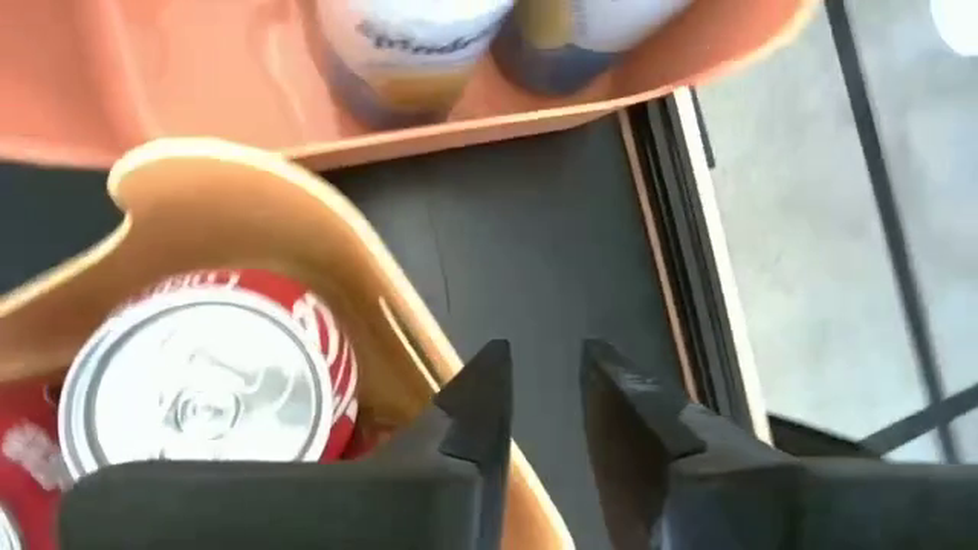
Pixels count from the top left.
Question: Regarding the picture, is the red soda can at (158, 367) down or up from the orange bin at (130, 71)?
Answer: down

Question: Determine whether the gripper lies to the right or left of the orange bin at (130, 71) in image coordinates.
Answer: right

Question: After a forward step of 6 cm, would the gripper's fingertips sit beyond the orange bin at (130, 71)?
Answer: No.

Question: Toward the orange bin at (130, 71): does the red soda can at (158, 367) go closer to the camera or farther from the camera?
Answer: farther

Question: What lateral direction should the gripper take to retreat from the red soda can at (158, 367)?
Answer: right

